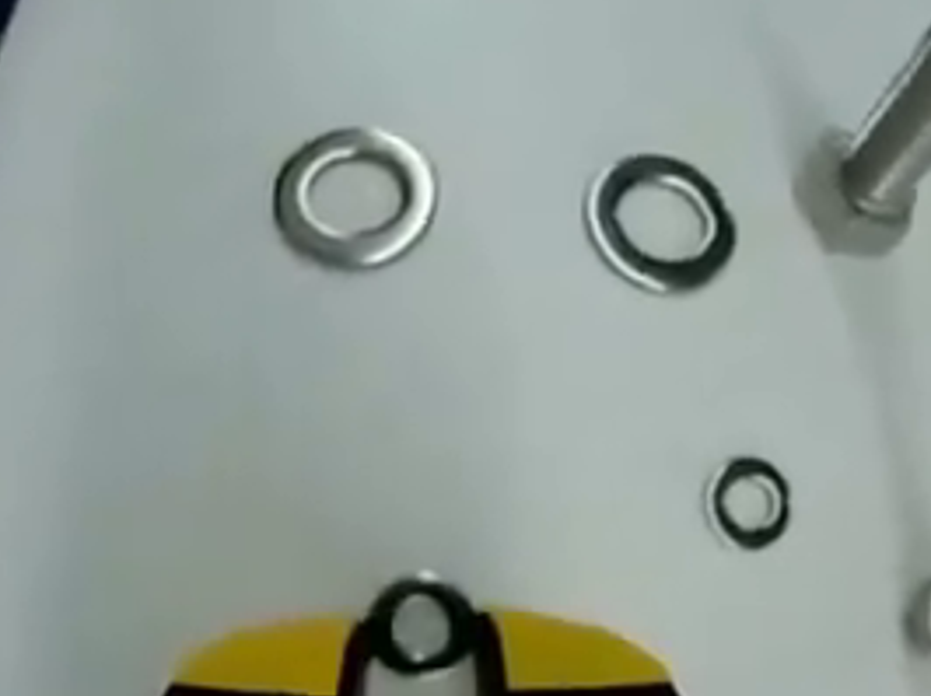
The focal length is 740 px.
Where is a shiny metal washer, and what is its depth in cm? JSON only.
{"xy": [351, 250], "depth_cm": 15.9}
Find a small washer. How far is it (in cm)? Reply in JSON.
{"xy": [687, 274], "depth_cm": 15.4}
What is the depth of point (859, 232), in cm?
15.7
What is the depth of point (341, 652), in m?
0.093
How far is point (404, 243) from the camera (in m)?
0.160
